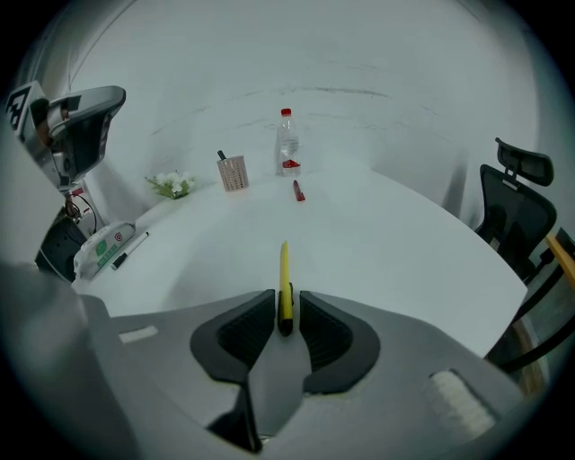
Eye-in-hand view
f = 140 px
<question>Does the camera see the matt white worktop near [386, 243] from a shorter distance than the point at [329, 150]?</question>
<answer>yes</answer>
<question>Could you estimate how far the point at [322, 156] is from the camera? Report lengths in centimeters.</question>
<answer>Its depth is about 48.0 centimeters.</answer>
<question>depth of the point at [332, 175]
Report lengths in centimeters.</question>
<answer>Roughly 43.4 centimeters from the viewpoint.</answer>
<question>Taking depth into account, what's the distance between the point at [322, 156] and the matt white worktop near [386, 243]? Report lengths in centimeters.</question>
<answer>About 43.6 centimeters, straight-line.</answer>
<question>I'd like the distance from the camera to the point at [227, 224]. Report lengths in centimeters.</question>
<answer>Depth: 23.4 centimeters.</answer>
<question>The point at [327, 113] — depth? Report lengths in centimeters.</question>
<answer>Maybe 39.1 centimeters.</answer>
